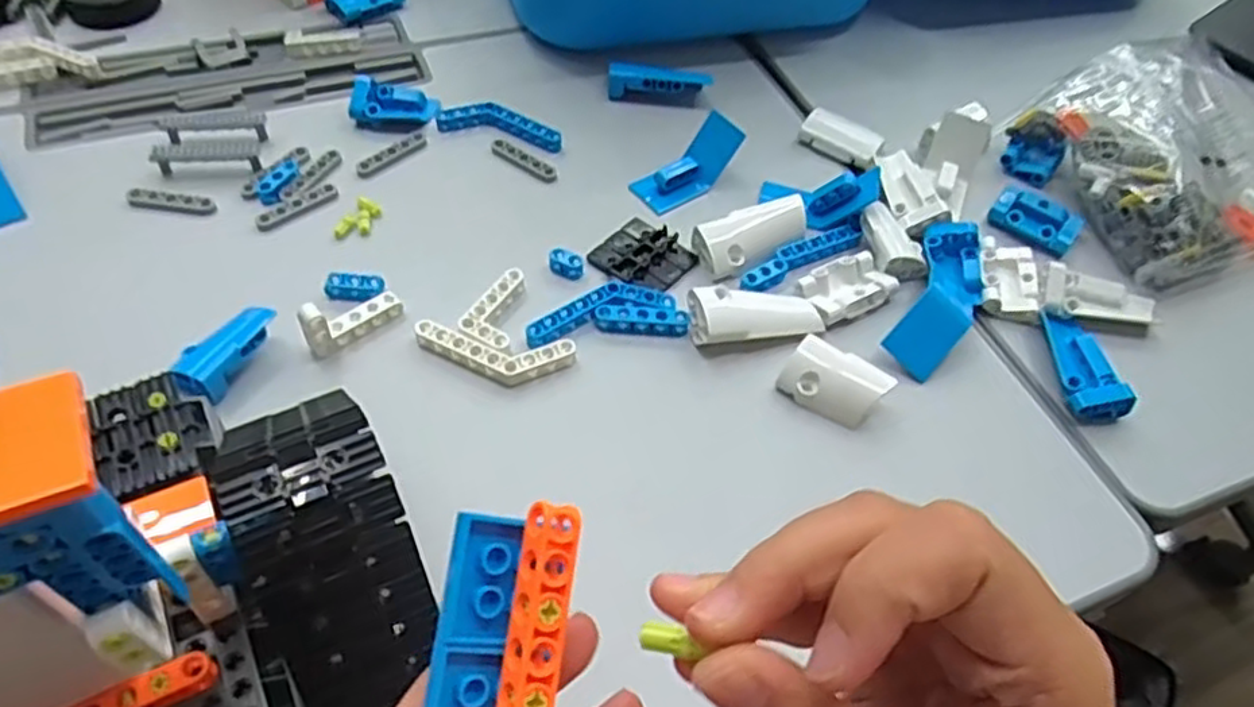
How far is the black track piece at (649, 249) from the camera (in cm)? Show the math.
Opposite edges: (586, 255), (698, 261)
Real span: about 6.4 cm
Apparent span = sqrt((698 - 586)^2 + (261 - 255)^2) = 112 px
Focal length: about 820 px
Depth = focal length * real span / apparent span = 820 * 6.4 / 112 = 46.9 cm
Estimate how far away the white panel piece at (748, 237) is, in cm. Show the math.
Opposite edges: (694, 251), (805, 207)
Real span: about 6.8 cm
Apparent span = sqrt((805 - 694)^2 + (251 - 207)^2) = 119 px
Depth = focal length * real span / apparent span = 820 * 6.8 / 119 = 46.9 cm
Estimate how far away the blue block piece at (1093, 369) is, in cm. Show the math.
Opposite edges: (1040, 314), (1118, 420)
Real span: about 7.0 cm
Apparent span = sqrt((1118 - 1040)^2 + (420 - 314)^2) = 132 px
Depth = focal length * real span / apparent span = 820 * 7.0 / 132 = 43.5 cm
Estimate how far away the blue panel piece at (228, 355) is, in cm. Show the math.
Opposite edges: (253, 306), (189, 394)
Real span: about 5.2 cm
Apparent span = sqrt((253 - 189)^2 + (394 - 306)^2) = 109 px
Depth = focal length * real span / apparent span = 820 * 5.2 / 109 = 39.1 cm
